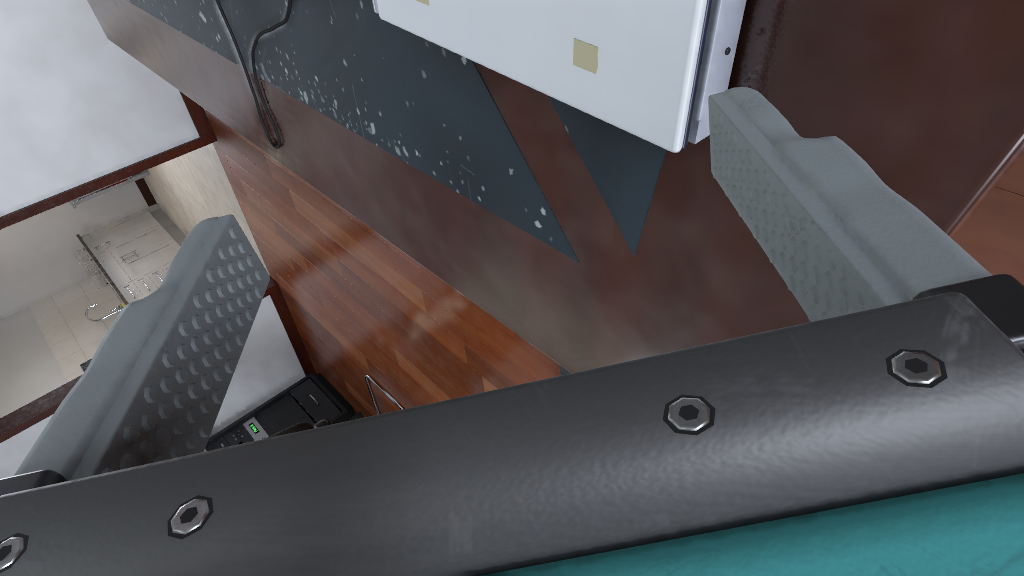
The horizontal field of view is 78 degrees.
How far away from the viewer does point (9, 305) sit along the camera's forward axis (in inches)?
279.12

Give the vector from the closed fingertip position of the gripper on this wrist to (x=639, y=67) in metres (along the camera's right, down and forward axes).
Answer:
(0.061, -0.068, 0.111)

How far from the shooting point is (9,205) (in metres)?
3.458

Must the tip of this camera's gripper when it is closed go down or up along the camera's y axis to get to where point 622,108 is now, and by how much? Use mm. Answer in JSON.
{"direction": "up", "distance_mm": 56}

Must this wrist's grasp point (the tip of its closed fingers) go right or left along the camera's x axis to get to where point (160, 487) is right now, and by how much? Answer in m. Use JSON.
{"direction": "left", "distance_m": 0.029}

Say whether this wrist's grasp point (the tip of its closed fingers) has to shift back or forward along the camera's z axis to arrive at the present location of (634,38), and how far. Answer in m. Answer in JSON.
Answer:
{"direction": "forward", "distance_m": 0.105}

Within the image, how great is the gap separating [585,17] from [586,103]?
0.127ft

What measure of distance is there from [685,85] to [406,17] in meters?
0.190

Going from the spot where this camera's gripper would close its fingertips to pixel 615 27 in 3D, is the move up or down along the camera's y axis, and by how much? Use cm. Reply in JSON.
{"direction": "up", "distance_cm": 8.4}

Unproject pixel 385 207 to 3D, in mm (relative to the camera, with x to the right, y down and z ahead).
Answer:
(-124, -79, 625)

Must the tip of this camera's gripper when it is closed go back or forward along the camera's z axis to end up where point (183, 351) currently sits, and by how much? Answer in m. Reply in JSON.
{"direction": "back", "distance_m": 0.033}

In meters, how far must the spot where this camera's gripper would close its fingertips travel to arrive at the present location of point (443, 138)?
0.340

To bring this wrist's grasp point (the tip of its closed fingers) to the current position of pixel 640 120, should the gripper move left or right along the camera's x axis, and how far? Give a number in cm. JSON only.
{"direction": "right", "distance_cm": 6.5}

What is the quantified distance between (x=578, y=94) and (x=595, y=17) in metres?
0.038

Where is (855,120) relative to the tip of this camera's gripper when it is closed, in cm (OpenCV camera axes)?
(14.1, -4.2, 9.4)

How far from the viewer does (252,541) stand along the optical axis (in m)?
0.060

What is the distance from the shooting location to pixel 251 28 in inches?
25.44

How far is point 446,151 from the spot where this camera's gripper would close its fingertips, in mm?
344

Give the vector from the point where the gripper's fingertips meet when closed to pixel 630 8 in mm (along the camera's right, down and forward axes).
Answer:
(56, -87, 100)

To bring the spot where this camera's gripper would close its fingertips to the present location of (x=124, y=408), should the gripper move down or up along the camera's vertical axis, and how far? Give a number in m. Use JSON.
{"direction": "down", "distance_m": 0.042}
